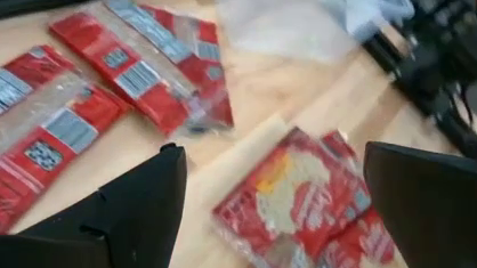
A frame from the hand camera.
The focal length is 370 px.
If the gripper shifted slightly left, as seen from its camera, would its distance to the barcode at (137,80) become larger or smaller?
Answer:
Smaller
Suppose the image is cut down the middle and the two halves trade places. Would the barcode then sit in the left-hand half?
Answer:
No
